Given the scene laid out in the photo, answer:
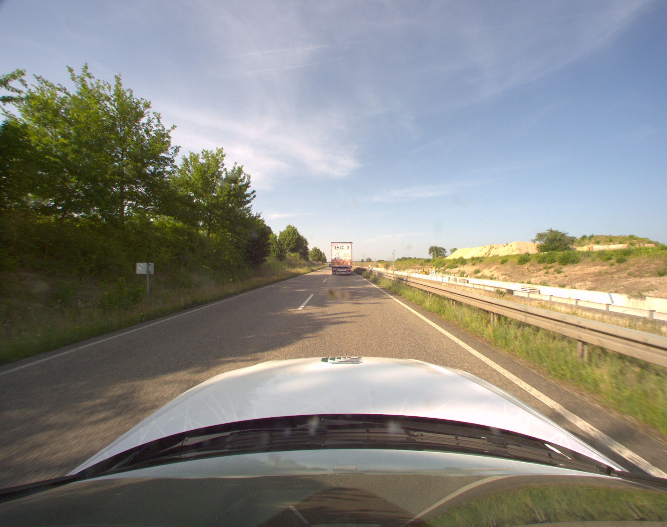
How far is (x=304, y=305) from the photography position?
898cm

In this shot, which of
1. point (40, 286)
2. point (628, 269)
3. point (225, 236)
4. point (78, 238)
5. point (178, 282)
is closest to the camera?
point (40, 286)

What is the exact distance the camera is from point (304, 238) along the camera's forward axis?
2909 inches

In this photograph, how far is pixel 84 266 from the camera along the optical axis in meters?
9.95

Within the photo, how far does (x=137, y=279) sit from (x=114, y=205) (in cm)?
389

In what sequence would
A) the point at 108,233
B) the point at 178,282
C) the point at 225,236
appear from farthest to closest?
the point at 225,236, the point at 178,282, the point at 108,233

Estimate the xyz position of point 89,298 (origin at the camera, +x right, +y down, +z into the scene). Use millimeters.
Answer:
(-8713, 1267, 8728)

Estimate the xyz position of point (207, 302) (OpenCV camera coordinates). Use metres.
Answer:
(-5.33, 1.62, 10.19)

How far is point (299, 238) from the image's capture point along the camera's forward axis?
198ft

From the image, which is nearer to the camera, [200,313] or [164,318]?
[164,318]

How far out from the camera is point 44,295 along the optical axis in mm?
7723

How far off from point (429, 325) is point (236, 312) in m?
5.82

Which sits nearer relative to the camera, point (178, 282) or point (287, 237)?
point (178, 282)

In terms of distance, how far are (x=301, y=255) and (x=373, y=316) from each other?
68.1 m

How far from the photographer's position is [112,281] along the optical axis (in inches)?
405

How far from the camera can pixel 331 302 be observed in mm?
9804

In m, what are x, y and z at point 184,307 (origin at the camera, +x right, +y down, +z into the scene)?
(-5.39, 1.59, 8.74)

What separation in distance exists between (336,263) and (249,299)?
18951 mm

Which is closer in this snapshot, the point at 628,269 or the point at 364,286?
the point at 364,286

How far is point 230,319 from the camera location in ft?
23.2

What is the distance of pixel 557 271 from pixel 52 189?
67844 millimetres

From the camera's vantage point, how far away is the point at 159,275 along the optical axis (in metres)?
13.6

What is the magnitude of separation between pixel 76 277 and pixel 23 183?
123 inches
